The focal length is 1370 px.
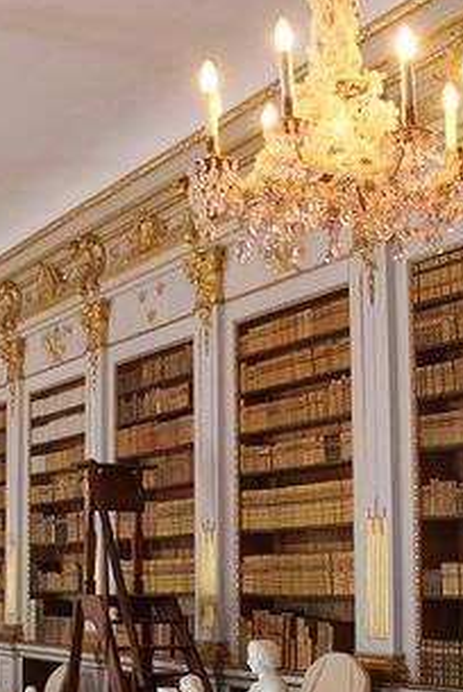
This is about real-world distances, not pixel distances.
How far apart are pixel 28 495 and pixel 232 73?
4347 millimetres

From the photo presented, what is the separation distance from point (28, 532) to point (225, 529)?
3150 mm

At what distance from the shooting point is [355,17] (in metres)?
3.90

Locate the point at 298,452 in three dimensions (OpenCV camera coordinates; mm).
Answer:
(360, 578, 7401)

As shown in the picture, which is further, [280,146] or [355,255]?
[355,255]

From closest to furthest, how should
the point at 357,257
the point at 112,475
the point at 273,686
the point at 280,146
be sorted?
the point at 273,686 < the point at 280,146 < the point at 357,257 < the point at 112,475

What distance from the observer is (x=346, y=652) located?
685 cm

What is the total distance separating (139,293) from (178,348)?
24.6 inches

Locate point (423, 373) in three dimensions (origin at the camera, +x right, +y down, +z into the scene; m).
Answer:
(0.89, 0.13, 6.45)

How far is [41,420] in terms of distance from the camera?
1072 centimetres

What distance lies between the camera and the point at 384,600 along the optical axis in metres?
6.38

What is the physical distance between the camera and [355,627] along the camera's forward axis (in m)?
6.81

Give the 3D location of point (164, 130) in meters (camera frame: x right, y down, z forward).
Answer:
(-0.42, -1.32, 8.52)

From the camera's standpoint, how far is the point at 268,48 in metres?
7.26

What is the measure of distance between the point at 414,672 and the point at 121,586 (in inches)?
72.8

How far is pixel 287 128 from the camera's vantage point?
366 cm

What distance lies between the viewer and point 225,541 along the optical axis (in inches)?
311

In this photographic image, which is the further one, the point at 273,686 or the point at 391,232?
the point at 391,232

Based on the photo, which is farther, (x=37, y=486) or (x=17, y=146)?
(x=37, y=486)

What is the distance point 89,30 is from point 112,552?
2.87 metres

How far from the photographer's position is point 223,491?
7970 mm

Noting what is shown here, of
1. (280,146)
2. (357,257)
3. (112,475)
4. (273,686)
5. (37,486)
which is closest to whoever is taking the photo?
(273,686)

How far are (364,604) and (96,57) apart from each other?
10.5 ft
